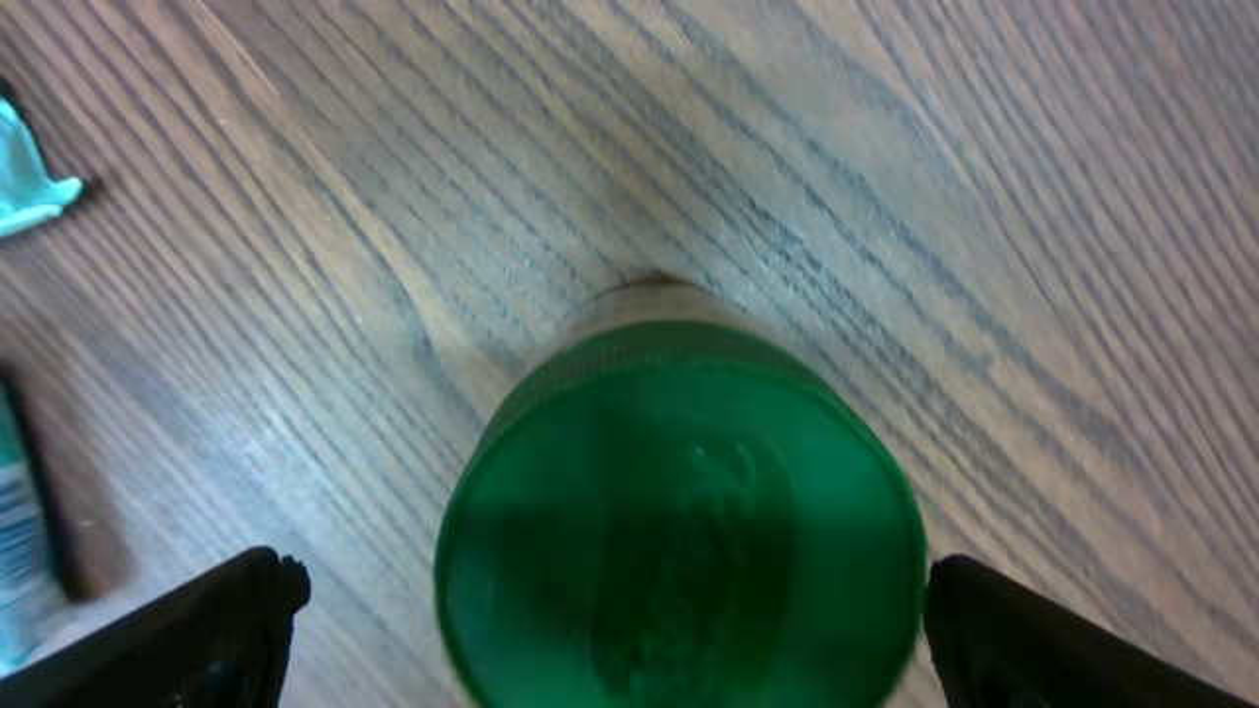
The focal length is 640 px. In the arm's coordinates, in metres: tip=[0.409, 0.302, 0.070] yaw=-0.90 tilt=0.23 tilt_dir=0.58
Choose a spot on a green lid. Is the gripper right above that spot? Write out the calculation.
Green lid: at (679, 520)
Where the gripper would land: (622, 584)
Offset right in the image ≈ 0.007 m
Offset up in the image ≈ 0.015 m
Image right, in the arm's axes = (cos(yaw), sin(yaw)) = (cos(-0.90), sin(-0.90)) = (0.622, -0.783)
Image up, in the arm's axes = (-sin(yaw), cos(yaw)) = (0.783, 0.622)
Move = offset right · image right + offset up · image up = 0.007 · (0.622, -0.783) + 0.015 · (0.783, 0.622) = (0.016, 0.004) m
Target = tip + move = (0.409, 0.302) + (0.016, 0.004) = (0.425, 0.306) m
Length of the move = √(0.016² + 0.004²) = 0.016 m
Lined up (within 0.02 m)? 0.016 < 0.02, so yes
